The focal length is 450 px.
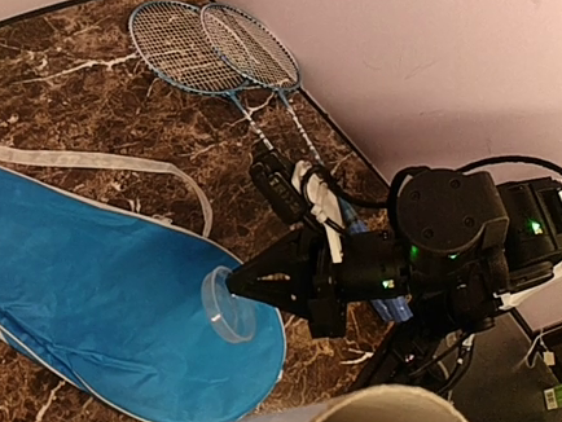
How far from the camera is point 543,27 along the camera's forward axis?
53.8 cm

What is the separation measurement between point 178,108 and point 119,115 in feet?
0.292

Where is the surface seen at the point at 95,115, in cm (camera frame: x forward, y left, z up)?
(54.3, 24.4, 12.7)

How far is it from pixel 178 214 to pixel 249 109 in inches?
9.19

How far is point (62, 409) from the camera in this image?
1.193 feet

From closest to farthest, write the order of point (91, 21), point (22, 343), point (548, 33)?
1. point (22, 343)
2. point (548, 33)
3. point (91, 21)

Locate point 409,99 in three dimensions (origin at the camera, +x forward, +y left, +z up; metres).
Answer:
(0.733, -0.221, 0.196)

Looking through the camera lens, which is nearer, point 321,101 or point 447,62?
point 447,62

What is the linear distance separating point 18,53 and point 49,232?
29.2cm

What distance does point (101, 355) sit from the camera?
395mm

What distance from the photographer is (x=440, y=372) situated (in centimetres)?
61.0

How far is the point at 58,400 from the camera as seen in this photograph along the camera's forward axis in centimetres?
36.6

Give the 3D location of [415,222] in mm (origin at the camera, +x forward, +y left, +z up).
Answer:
(264, -82, -6)

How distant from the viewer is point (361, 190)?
0.722 meters

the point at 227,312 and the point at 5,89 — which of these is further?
the point at 5,89

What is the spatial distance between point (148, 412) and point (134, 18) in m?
0.585

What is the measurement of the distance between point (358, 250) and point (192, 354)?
0.222 m

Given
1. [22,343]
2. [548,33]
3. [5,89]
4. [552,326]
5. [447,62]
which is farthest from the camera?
[552,326]

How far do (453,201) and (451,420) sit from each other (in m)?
0.193

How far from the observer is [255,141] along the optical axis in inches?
25.88

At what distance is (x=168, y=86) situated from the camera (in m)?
0.629

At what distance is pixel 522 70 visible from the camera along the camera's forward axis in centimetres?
58.7
